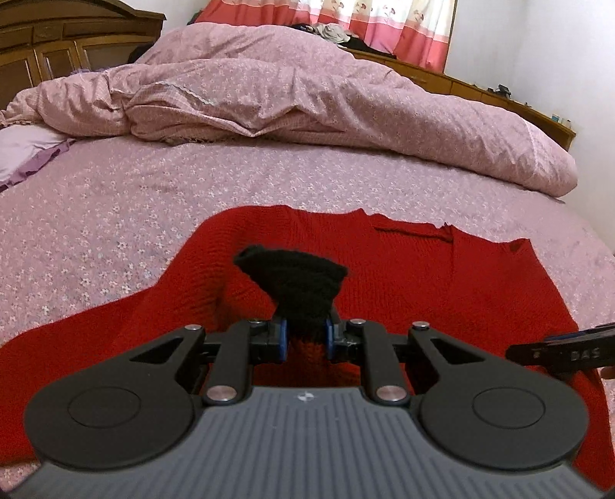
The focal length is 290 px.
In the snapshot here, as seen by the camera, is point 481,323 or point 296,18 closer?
point 481,323

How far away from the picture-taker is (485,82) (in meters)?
2.11

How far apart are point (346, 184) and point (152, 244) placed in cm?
32.9

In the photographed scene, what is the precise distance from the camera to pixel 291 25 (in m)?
2.02

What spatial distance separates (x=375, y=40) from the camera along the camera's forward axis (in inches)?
82.36

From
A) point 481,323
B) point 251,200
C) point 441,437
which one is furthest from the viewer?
point 251,200

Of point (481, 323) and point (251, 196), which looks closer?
point (481, 323)

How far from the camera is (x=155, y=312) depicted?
0.16 m

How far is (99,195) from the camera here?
1.191 feet

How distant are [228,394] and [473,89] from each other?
8.891ft

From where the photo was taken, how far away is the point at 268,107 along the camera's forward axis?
57.1cm

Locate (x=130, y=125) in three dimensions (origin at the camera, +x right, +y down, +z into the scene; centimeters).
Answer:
(-44.0, -28.8, 57.5)

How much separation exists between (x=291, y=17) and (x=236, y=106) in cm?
226.1

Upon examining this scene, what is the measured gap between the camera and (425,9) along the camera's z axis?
1785 mm

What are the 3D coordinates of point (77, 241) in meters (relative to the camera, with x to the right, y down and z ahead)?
(-0.282, 0.000, 0.269)

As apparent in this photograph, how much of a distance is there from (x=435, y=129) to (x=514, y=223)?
28.7 centimetres

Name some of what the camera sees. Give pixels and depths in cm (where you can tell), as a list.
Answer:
- rumpled pink duvet (307, 84): 56.7 cm
- black cuff (296, 284): 11.5 cm
- wooden headboard (57, 46)
- lilac pillow (23, 150)

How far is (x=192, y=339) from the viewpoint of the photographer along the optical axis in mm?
84
